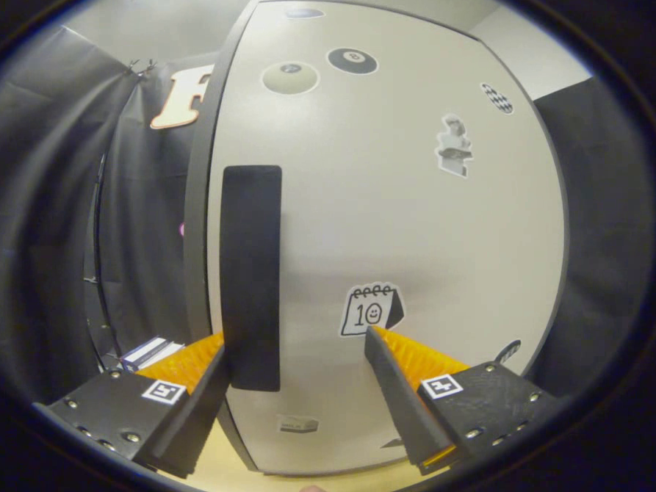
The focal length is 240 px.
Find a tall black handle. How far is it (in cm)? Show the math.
Position in the image: (250, 272)
Edge pixels: (219, 278), (279, 278)
Apparent size = 279 - 219 = 60 px
Actual size ~ 2.9 cm
Depth = focal length * actual size / apparent size = 240 * 2.9 / 60 = 11.6 cm
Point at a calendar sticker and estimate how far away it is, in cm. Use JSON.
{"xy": [371, 309], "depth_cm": 14.4}
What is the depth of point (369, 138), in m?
0.143
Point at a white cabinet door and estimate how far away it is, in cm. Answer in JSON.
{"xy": [387, 205], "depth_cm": 14.3}
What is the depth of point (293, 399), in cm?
14.3
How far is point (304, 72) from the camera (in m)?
0.145
